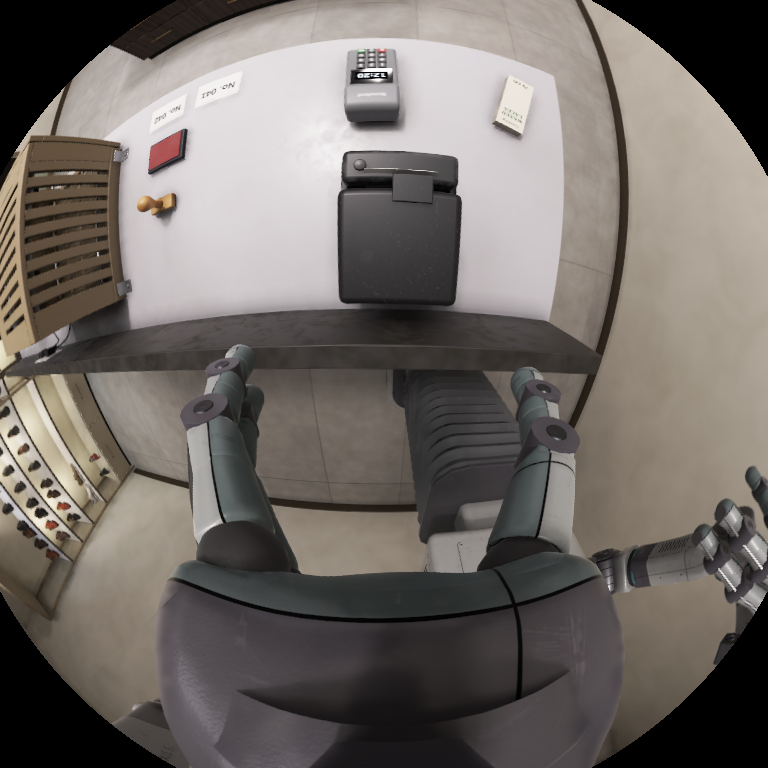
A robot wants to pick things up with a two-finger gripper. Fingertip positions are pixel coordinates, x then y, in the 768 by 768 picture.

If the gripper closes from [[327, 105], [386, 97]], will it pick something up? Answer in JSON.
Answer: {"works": false, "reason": "finger_hits_object"}

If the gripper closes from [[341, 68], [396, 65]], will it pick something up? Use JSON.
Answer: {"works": false, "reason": "off_balance"}

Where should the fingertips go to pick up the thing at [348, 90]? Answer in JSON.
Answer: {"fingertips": [[343, 84], [400, 82]]}

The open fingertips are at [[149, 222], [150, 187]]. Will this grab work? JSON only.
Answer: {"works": true}

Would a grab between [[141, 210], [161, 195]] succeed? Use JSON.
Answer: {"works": true}

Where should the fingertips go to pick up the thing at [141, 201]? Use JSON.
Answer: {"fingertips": [[150, 189], [151, 219]]}

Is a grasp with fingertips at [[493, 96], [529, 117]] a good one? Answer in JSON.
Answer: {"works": true}

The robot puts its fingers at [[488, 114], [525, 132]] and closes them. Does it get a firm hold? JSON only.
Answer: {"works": false, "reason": "off_balance"}

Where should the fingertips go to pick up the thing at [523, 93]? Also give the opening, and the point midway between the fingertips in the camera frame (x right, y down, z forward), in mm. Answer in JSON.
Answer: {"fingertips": [[493, 96], [529, 115]], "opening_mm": 72, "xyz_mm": [220, -477, 226]}

